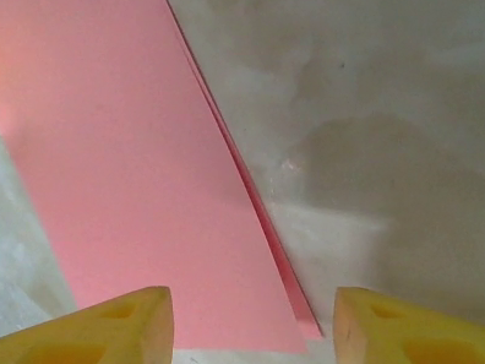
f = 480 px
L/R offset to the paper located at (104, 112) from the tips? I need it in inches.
left 1.6 inches
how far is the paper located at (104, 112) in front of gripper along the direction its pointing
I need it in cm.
4.9 centimeters
